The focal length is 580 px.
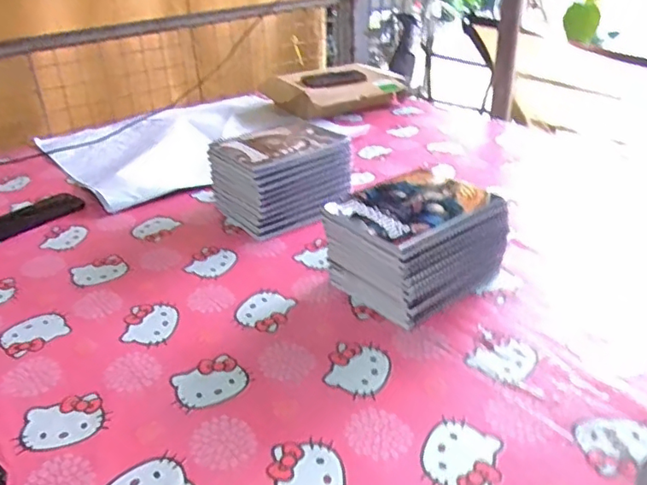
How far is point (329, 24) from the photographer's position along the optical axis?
204.1cm

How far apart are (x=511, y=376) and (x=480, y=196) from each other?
250 mm

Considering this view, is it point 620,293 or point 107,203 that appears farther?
point 107,203

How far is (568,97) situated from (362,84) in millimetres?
776

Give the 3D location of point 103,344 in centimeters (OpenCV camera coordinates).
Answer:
(-26.9, 12.5, 71.1)

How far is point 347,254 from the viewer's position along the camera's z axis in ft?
2.551

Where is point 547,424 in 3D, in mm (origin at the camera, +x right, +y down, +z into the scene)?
(223, 182, 578)

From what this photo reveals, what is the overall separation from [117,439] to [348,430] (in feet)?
0.761

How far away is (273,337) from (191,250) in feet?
0.842

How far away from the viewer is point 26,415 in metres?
0.611

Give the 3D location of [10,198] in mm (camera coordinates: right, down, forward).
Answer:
(-636, -89, 1179)

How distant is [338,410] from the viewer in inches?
23.80

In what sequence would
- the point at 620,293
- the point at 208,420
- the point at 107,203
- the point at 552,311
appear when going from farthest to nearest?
the point at 107,203 → the point at 620,293 → the point at 552,311 → the point at 208,420

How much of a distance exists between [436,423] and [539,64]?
160.8 cm

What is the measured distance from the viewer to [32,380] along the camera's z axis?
0.661 meters

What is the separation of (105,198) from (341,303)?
531 mm

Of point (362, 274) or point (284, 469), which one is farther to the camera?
point (362, 274)

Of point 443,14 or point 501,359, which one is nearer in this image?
point 501,359

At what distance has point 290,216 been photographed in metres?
0.969

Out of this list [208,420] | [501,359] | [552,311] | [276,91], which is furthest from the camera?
[276,91]

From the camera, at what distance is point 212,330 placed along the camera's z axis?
2.403 ft

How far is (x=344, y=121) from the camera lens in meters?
1.472

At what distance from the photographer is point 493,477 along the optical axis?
529mm
